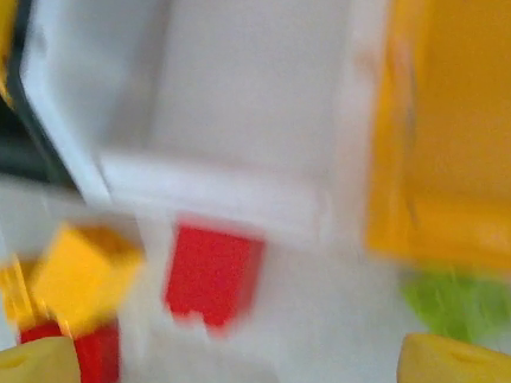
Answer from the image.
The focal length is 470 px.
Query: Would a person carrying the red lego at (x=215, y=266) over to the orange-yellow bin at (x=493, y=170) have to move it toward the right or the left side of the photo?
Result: Right.
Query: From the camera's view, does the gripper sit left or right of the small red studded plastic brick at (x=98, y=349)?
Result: Right.
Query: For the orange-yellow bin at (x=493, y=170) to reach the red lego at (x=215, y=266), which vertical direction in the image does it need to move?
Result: Down.
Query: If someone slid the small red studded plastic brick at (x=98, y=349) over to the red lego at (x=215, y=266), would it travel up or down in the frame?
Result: Up.
